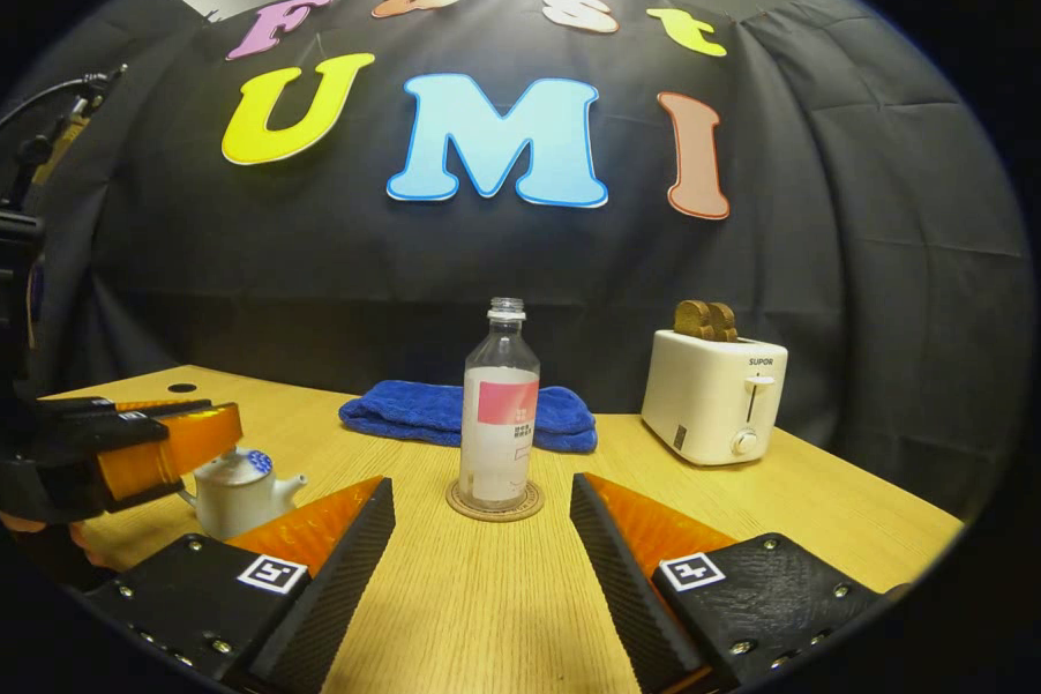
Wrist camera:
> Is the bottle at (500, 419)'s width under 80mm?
Yes.
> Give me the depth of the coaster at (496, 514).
Roughly 261mm.
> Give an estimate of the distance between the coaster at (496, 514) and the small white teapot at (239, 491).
Roughly 196mm.
